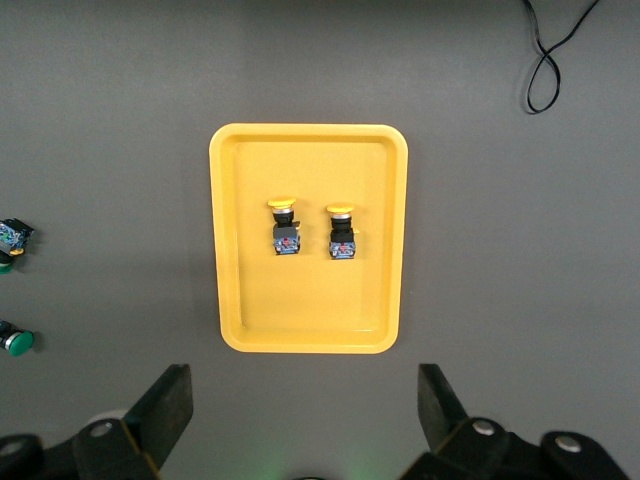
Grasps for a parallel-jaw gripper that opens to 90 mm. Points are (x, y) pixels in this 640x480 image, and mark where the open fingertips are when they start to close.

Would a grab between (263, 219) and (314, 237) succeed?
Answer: Yes

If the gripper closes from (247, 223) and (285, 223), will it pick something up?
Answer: No

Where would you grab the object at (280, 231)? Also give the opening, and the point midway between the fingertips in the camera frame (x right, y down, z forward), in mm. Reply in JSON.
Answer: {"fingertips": [[268, 226], [307, 222]], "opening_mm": 57, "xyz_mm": [-50, -24, 560]}

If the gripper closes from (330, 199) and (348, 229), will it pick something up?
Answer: No

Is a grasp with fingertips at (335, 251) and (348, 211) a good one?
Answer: No

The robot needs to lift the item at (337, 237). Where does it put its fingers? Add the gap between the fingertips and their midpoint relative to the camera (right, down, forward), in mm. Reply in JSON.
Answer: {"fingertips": [[323, 229], [360, 227]], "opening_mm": 54, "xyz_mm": [27, -18, 560]}

